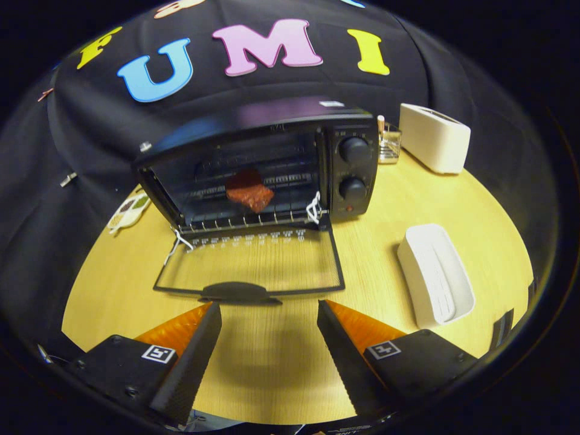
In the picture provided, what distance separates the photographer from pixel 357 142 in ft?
0.676

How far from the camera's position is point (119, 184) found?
25.80 inches

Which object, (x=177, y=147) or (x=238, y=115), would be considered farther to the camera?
(x=238, y=115)

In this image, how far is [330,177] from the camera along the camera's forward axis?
0.826 ft

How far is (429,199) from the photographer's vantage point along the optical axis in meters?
0.327

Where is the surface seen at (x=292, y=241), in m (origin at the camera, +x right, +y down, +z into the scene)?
(0.004, 0.042, 0.306)

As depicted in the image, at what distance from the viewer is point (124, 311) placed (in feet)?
0.749

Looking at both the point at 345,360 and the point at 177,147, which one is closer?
the point at 345,360

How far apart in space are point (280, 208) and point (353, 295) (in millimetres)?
183

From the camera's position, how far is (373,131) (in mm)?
199

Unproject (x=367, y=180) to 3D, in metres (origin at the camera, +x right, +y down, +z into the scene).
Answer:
(0.108, -0.058, 0.256)

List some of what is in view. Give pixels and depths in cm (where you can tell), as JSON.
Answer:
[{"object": "toaster oven door", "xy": [251, 269], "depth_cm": 27.7}, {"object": "small clear holder", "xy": [389, 145]}, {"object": "food", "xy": [249, 191], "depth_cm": 28.6}, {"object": "white toaster", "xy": [434, 145]}, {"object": "white ribbed tray", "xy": [435, 275]}, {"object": "wire rack", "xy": [236, 221]}]

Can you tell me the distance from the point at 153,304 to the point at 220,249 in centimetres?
16.8

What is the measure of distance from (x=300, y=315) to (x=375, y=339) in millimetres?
150

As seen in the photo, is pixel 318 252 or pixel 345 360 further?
pixel 318 252

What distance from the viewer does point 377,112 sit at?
25.52 inches

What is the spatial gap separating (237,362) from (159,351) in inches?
6.73

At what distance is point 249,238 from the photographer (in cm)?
32.4
